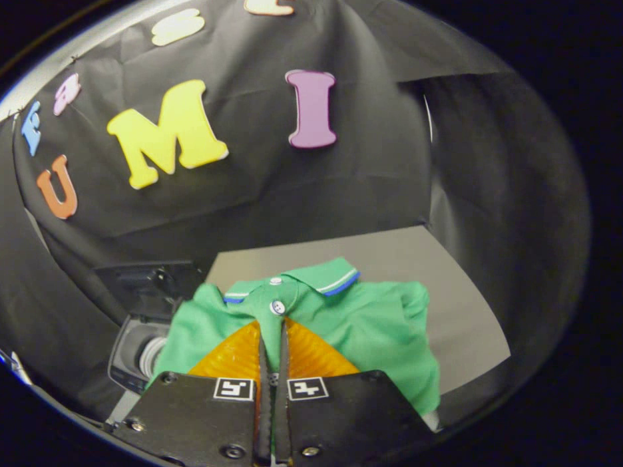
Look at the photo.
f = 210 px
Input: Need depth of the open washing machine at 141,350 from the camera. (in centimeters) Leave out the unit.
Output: 39
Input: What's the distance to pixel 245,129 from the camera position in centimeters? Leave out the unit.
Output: 50
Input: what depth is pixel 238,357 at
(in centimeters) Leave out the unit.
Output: 9
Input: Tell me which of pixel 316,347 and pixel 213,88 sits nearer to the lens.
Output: pixel 316,347
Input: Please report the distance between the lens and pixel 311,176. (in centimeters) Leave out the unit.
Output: 61
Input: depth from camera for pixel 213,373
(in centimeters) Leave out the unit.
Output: 7
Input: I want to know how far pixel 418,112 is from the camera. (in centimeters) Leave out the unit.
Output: 48
